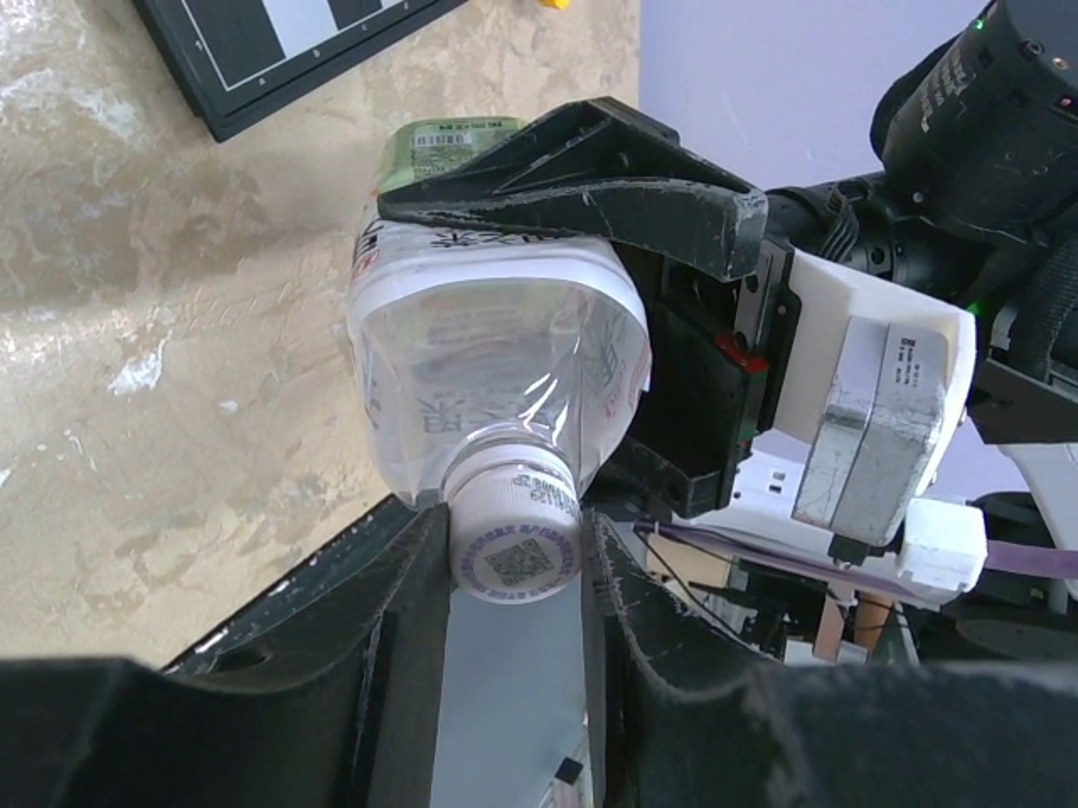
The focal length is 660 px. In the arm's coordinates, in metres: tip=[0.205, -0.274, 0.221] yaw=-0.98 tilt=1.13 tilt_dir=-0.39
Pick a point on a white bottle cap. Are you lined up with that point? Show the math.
White bottle cap: at (516, 539)
Spot straight below the gripper: (39, 385)
Error right in the picture: about -0.011 m, after correcting for the viewing angle (in raw pixels, the point is right of the landing spot)
Error up in the picture: about 0.002 m
Picture right, in the arm's axes = (cos(yaw), sin(yaw)) = (cos(-0.98), sin(-0.98)) = (0.557, -0.830)
Picture up, in the arm's axes = (-sin(yaw), cos(yaw)) = (0.830, 0.557)
Move = error right * picture right + error up * picture up = -0.011 * (0.557, -0.830) + 0.002 * (0.830, 0.557) = (-0.004, 0.010) m
New position = tip + move = (0.205, -0.274) + (-0.004, 0.010) = (0.201, -0.264) m
Distance to move = sqrt((-0.004)^2 + 0.010^2) = 0.011 m
Lined up (within 0.02 m)? 0.011 < 0.02, so yes
